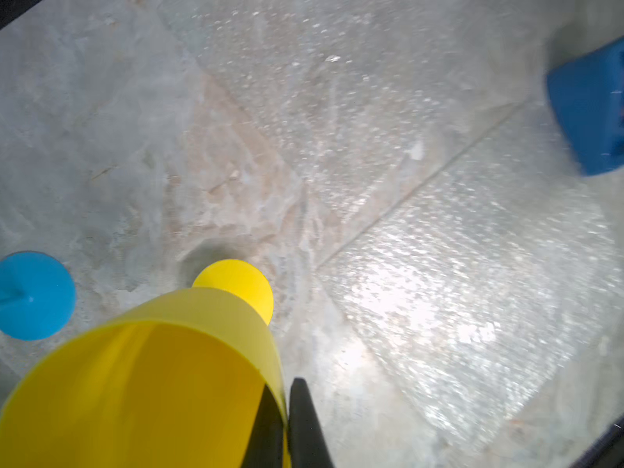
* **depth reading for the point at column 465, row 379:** 31.4 cm.
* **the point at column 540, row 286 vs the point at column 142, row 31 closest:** The point at column 142, row 31.
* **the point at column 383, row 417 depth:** 29.5 cm.
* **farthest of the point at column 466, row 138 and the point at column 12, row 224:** The point at column 466, row 138.
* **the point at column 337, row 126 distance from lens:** 27.1 cm.
